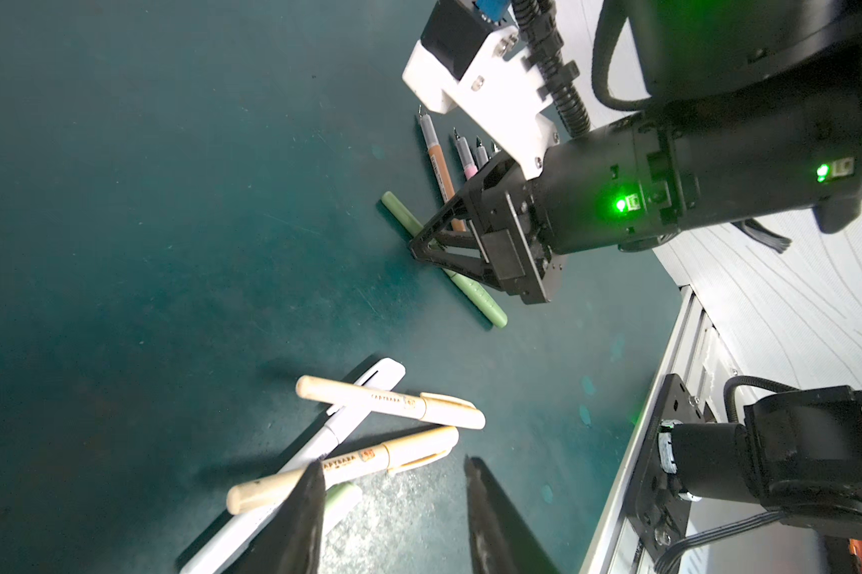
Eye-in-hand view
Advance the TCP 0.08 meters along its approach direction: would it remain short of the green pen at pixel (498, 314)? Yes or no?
yes
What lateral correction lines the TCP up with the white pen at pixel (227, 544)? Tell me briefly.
Close to 0.071 meters left.
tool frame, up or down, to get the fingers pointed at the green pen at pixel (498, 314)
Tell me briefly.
The gripper should go down.
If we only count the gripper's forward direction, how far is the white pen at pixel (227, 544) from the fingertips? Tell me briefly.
Close to 0.024 meters.
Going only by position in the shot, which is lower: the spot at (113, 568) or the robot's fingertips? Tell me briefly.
The spot at (113, 568) is lower in the shot.
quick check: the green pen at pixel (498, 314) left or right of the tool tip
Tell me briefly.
The answer is right.
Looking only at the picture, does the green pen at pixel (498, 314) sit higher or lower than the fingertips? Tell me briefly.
In the picture, the green pen at pixel (498, 314) appears higher than the fingertips.
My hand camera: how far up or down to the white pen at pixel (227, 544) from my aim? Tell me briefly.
A correction of 0.071 meters down.
